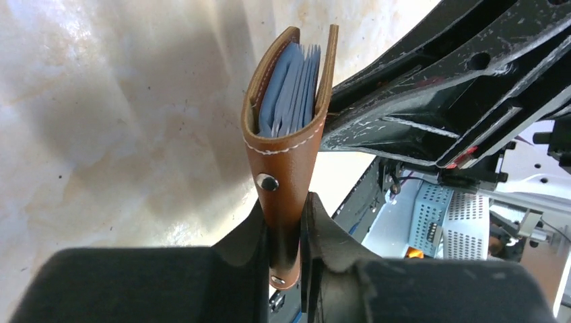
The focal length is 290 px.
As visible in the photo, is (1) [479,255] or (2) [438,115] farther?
(1) [479,255]

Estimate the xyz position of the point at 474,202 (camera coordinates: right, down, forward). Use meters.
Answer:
(0.500, 0.111, 0.784)

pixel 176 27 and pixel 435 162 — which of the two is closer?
pixel 176 27

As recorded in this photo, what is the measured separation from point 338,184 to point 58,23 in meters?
0.269

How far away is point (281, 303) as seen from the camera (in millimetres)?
265

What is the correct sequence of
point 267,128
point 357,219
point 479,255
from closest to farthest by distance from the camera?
point 267,128 < point 357,219 < point 479,255

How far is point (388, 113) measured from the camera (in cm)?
14.7

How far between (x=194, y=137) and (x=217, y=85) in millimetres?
28

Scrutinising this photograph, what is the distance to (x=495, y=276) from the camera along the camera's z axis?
3.2 cm

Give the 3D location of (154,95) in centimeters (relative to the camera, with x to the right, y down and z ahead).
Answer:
(-5.6, -2.7, 11.9)

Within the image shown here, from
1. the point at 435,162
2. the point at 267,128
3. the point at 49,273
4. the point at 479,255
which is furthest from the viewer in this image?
the point at 479,255

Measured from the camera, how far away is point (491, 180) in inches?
15.54

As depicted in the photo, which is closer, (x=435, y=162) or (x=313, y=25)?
(x=435, y=162)

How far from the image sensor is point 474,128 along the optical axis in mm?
151

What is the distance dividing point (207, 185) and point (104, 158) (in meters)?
0.056

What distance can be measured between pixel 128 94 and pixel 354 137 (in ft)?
0.349

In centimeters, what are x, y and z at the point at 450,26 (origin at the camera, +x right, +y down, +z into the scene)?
(7.5, -6.3, 13.4)

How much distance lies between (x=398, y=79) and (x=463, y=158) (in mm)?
66

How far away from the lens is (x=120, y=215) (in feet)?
0.391

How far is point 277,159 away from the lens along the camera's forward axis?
7.7cm

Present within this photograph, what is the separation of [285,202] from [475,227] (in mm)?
822

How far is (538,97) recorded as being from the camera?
139 mm

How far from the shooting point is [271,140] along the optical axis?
2.87 inches
